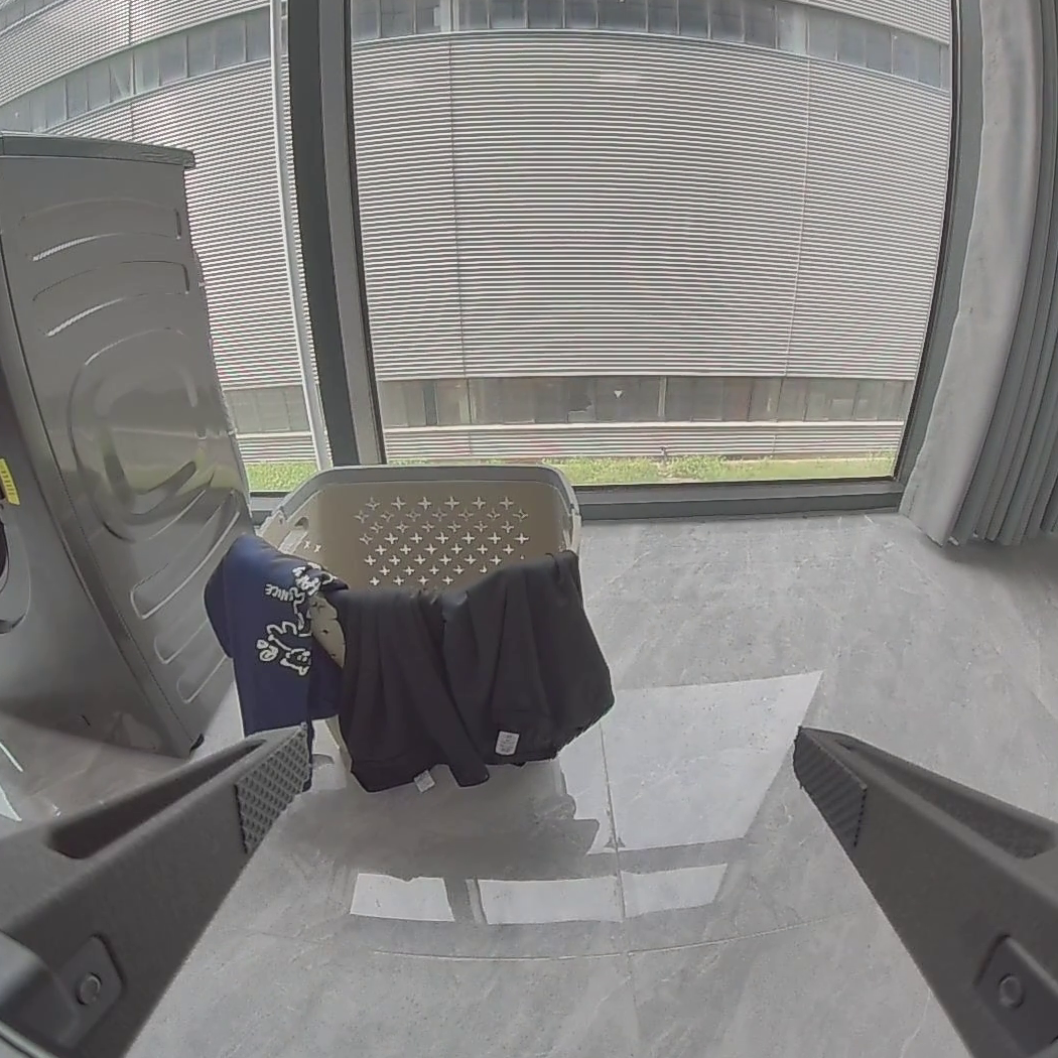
Can I get the width of the black garment at (526, 667)?
=> 16.4 centimetres
How far is the black garment at (526, 667) to the blue garment at (257, 592)?
=> 29.3 centimetres
How far away from the viewer does the blue garment at (257, 592) sit?
=> 50.6 centimetres
For this image, determine the depth of the black garment at (526, 667).
=> 52.2 centimetres
